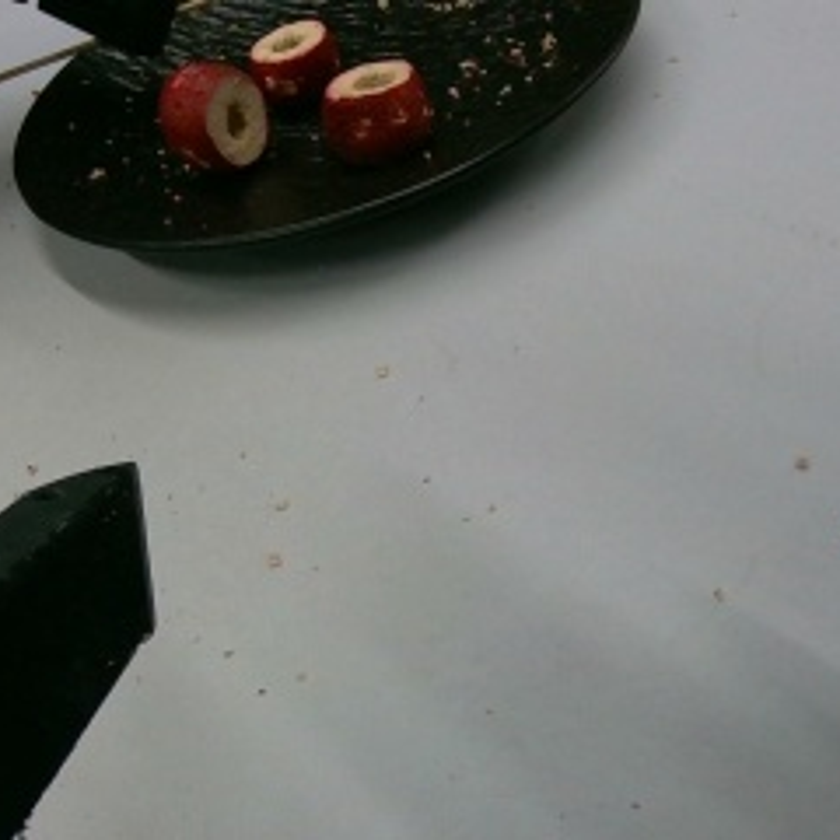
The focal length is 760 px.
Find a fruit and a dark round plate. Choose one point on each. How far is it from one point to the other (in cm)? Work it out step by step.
Fruit: at (211, 106), depth ≈ 21.2 cm
Dark round plate: at (509, 57), depth ≈ 23.5 cm
Difference across the image ≈ 8.9 cm
Depth difference = 23.5 - 21.2 = 2.3 cm
Distance = sqrt(difference across the image^2 + depth difference^2) = sqrt(8.9^2 + 2.3^2) = 9.2 cm
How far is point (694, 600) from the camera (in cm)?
12.9
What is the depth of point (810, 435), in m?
0.14
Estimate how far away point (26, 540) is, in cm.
7.2
